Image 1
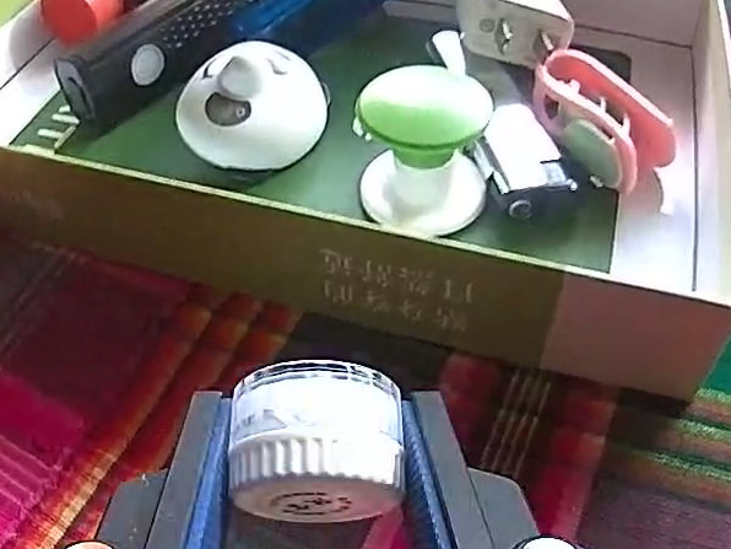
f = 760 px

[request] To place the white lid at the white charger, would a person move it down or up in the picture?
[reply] Up
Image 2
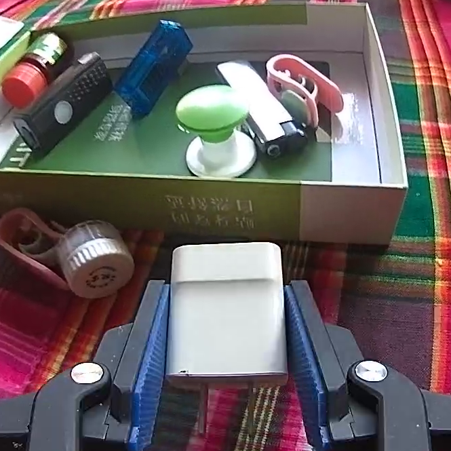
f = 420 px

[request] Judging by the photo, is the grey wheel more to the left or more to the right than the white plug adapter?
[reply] Left
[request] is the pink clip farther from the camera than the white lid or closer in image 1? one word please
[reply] Farther
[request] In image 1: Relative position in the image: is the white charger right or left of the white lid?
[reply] Right
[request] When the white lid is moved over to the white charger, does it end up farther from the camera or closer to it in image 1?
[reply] Farther
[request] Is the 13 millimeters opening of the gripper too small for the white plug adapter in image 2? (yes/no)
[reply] Yes
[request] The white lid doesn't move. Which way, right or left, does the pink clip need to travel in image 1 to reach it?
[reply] Left
